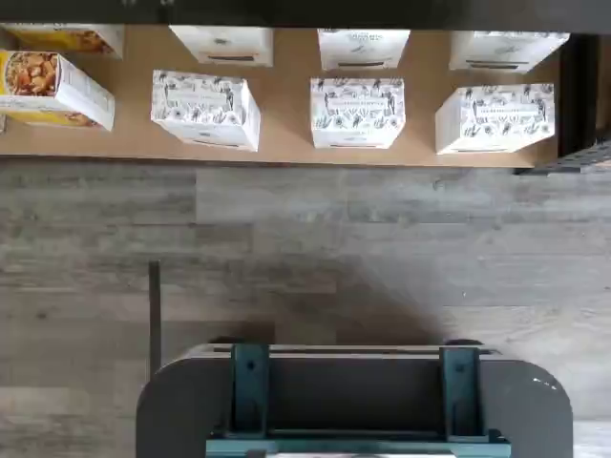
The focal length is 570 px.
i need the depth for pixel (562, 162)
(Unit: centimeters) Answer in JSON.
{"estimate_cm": 87.0}
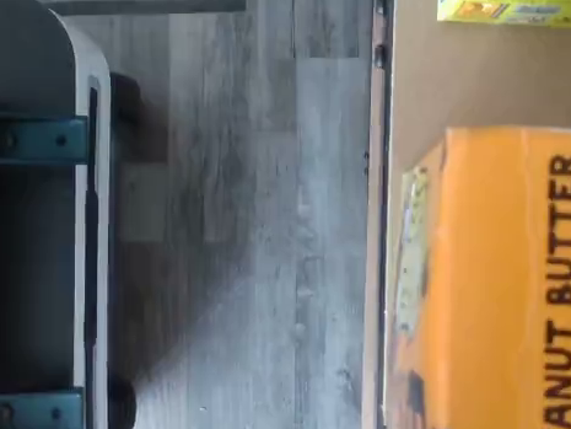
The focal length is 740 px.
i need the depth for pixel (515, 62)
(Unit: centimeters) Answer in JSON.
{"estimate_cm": 25.0}
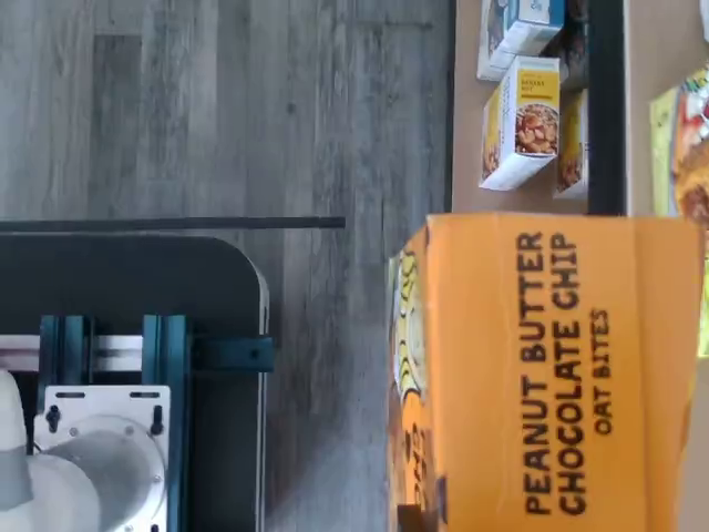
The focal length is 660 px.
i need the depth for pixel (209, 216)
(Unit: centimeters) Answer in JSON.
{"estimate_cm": 112.2}
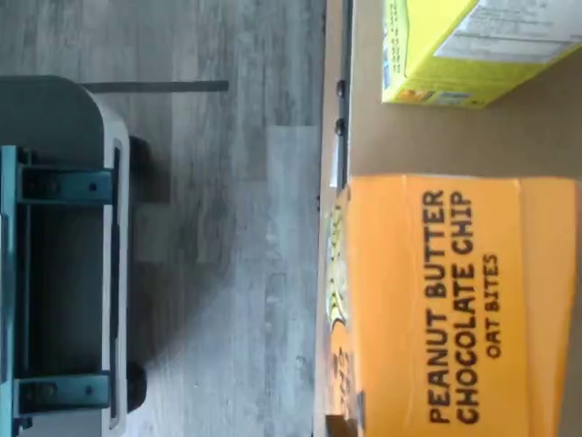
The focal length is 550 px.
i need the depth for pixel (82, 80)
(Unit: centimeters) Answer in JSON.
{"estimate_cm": 99.9}
